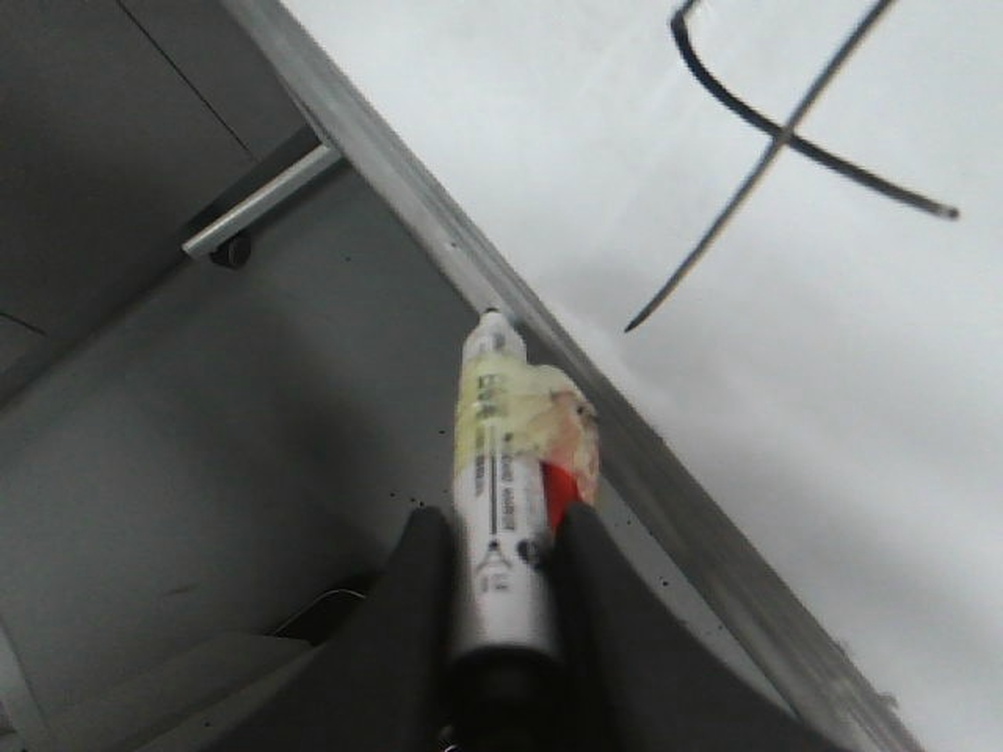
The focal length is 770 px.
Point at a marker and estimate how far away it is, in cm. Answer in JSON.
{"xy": [503, 650], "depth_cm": 8.8}
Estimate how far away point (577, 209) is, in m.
0.203
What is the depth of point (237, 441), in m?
1.157
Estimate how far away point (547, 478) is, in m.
0.119
